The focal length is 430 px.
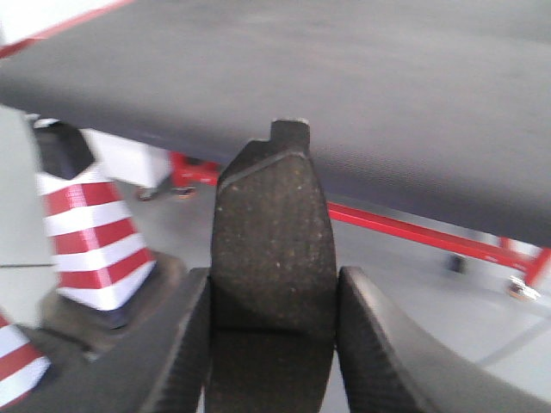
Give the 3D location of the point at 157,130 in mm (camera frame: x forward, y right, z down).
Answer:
(726, -200, -107)

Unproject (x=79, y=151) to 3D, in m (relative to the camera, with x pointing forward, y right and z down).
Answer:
(1.020, -0.466, -0.098)

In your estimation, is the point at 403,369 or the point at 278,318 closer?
the point at 403,369

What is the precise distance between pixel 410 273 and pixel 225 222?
154.9 cm

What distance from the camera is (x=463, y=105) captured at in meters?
0.697

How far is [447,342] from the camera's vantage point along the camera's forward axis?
4.438 feet

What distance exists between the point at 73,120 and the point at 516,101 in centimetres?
77.9

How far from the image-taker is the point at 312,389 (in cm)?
12.5

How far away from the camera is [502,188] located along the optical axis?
1.787 feet

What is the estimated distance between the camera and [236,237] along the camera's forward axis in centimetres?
12.1

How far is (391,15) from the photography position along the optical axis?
1032mm

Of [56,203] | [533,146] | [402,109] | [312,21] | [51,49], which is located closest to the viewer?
[533,146]

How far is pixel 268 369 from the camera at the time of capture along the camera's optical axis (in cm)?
12.0

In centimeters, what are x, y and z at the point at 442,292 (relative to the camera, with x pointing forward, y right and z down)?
(149.6, 58.2, 35.0)

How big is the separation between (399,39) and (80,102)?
657 mm

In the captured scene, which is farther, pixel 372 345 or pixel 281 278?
pixel 281 278

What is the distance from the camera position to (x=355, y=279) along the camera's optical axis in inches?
4.40

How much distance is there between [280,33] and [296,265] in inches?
35.45

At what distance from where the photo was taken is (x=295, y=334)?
11.8 cm

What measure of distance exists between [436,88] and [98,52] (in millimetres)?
674

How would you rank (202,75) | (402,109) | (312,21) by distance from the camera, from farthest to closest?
(312,21), (202,75), (402,109)

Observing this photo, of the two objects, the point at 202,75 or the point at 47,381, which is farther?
the point at 47,381

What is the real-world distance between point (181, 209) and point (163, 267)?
1.158 feet
